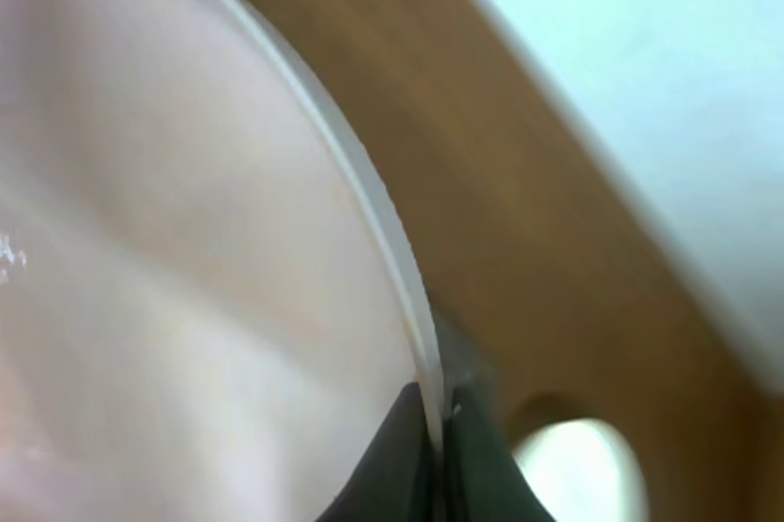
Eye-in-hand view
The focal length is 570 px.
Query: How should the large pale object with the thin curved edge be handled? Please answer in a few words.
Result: Gently, without bending its edge
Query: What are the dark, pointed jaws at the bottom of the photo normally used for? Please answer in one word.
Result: Gripping
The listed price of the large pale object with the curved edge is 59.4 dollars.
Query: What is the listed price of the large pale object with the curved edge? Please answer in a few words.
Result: 59.4 dollars
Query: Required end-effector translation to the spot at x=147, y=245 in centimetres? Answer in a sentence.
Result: 6.1 cm left, 1.4 cm up and 3.3 cm forward to get there.
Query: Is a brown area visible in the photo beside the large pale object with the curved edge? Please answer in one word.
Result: Yes
